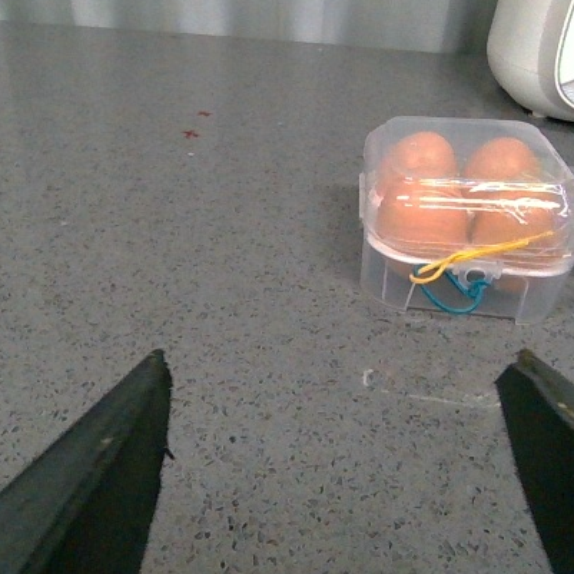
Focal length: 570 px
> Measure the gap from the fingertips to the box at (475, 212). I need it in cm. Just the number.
17.0
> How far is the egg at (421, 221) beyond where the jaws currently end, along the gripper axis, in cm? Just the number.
14.5
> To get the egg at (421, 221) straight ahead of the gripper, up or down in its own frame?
down
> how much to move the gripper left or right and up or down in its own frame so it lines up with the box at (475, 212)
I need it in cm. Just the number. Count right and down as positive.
7.6, 4.1
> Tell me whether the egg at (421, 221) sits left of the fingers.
no
